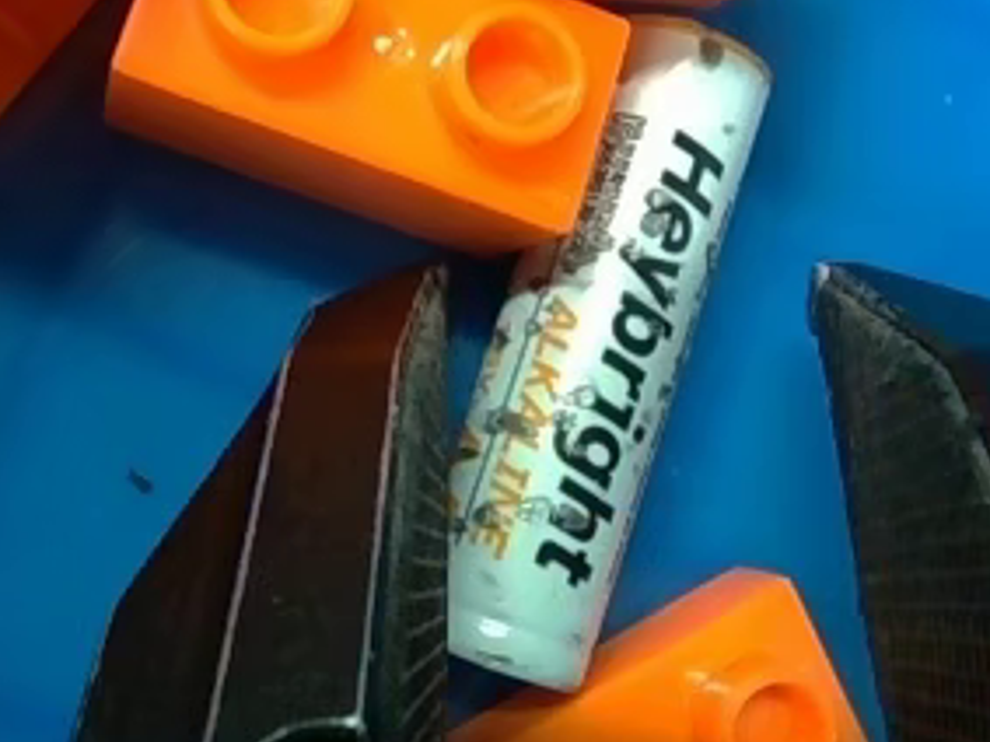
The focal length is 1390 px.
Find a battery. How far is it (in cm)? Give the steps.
Location: (599, 348)
Opposite edges: (487, 671), (689, 27)
Size in pixels = √((689 - 487)² + (671 - 27)²) = 675 px
Physical size ≈ 5.0 cm
Distance from the camera = focal length · physical size / size in pixels = 1390 · 5.0 / 675 = 10.3 cm
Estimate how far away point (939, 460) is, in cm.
7.5
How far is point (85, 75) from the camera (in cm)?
10.3
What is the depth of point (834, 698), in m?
0.099
